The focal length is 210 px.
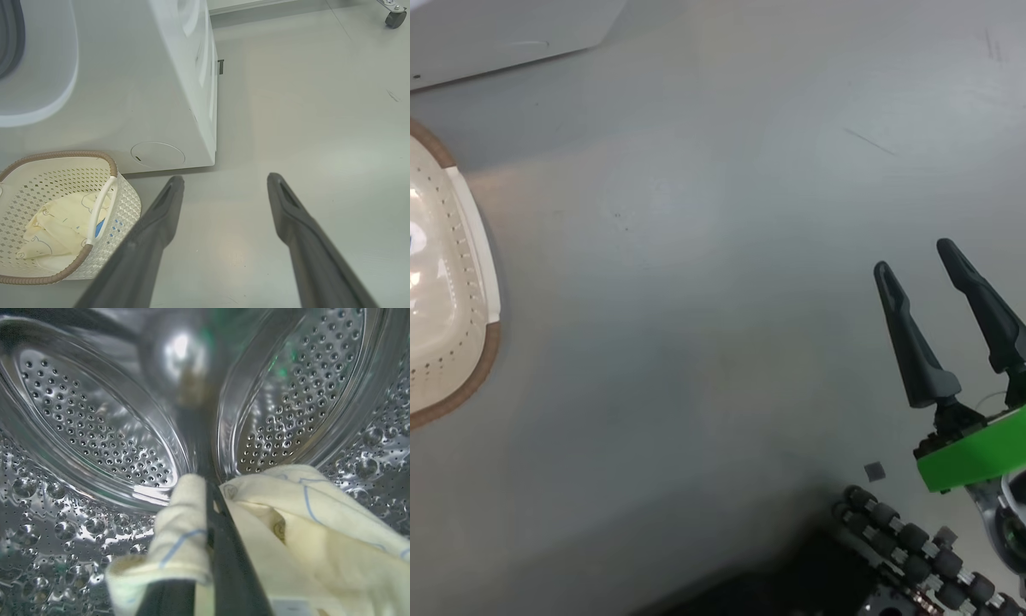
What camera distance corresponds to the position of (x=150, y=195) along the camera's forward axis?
50.7cm

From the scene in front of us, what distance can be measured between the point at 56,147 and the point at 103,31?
299 mm

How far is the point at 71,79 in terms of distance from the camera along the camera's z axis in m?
0.303

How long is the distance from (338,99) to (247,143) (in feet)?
0.898

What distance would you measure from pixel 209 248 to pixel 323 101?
45.9 centimetres

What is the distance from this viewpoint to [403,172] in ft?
1.269

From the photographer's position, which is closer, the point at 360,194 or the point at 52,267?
the point at 360,194

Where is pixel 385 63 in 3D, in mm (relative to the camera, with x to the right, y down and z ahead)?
(521, -262, 542)

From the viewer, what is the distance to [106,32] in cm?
23.5

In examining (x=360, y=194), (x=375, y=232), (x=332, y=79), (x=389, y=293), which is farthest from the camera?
(x=332, y=79)

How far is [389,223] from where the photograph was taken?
0.347m

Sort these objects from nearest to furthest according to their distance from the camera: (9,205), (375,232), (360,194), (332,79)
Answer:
(375,232), (360,194), (9,205), (332,79)

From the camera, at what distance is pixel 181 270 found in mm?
403

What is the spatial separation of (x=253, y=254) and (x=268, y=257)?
0.027 m

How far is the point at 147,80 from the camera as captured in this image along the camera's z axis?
0.287 meters

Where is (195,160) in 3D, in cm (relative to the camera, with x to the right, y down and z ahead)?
(-1.8, 1.3, 46.2)

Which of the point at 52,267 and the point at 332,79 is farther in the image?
the point at 332,79

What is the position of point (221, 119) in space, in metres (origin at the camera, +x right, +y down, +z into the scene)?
(0.048, -0.095, 0.577)

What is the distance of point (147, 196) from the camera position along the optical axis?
51.0 cm

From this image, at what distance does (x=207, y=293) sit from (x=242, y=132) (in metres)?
0.358

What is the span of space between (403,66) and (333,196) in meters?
0.465

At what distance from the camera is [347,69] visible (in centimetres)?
56.5

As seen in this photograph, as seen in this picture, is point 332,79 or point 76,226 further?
point 332,79
